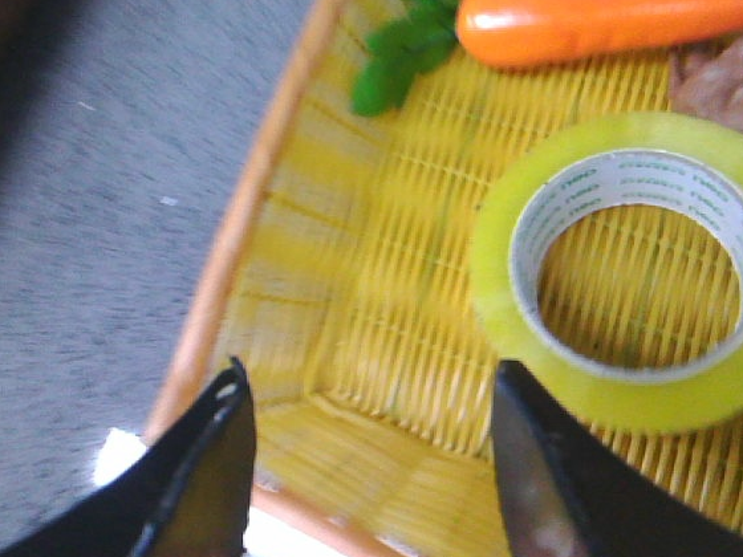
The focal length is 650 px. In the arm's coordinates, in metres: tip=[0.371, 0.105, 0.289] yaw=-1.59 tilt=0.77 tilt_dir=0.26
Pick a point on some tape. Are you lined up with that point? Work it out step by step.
Tape: at (698, 169)
Going straight down, the gripper lands at: (471, 451)
Offset right in the image ~ 0.091 m
Offset up in the image ~ 0.088 m
Image right, in the arm's axes = (cos(yaw), sin(yaw)) = (cos(-1.59), sin(-1.59)) = (-0.019, -1.000)
Image up, in the arm's axes = (-sin(yaw), cos(yaw)) = (1.000, -0.019)
Move = offset right * image right + offset up * image up = 0.091 * (-0.019, -1.000) + 0.088 * (1.000, -0.019) = (0.086, -0.093) m
New position = tip + move = (0.371, 0.105) + (0.086, -0.093) = (0.457, 0.012) m
Length of the move = sqrt(0.086**2 + (-0.093)**2) = 0.127 m
Lined up (within 0.02 m)? 0.127 >= 0.02, so no
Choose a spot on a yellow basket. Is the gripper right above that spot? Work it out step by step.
Yellow basket: at (333, 288)
Going straight down, the gripper lands at: (471, 451)
Offset right in the image ~ -0.054 m
Offset up in the image ~ 0.071 m
Image right, in the arm's axes = (cos(yaw), sin(yaw)) = (cos(-1.59), sin(-1.59)) = (-0.019, -1.000)
Image up, in the arm's axes = (-sin(yaw), cos(yaw)) = (1.000, -0.019)
Move = offset right * image right + offset up * image up = -0.054 * (-0.019, -1.000) + 0.071 * (1.000, -0.019) = (0.072, 0.053) m
New position = tip + move = (0.371, 0.105) + (0.072, 0.053) = (0.443, 0.158) m
Length of the move = sqrt(0.072**2 + 0.053**2) = 0.089 m
Lined up (within 0.02 m)? 0.089 >= 0.02, so no
